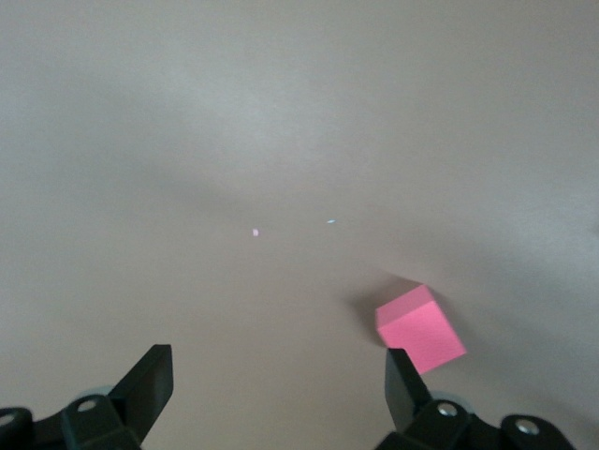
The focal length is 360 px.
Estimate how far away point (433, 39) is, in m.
0.36
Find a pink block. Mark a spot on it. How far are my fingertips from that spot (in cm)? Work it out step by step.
Where the fingertips would meet: at (279, 366), depth ≈ 16.4 cm
Pink block: at (413, 323), depth ≈ 34.1 cm
Ahead = object depth − fingertip depth = 34.1 − 16.4 = 17.7 cm
Right of the fingertips ≈ 11.5 cm
Down from the fingertips ≈ 2.7 cm
Total distance = √(ahead² + right² + down²) = √(17.7² + 11.5² + 2.7²) = 21.3 cm
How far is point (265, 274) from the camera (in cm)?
42.9
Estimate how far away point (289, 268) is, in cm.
42.2
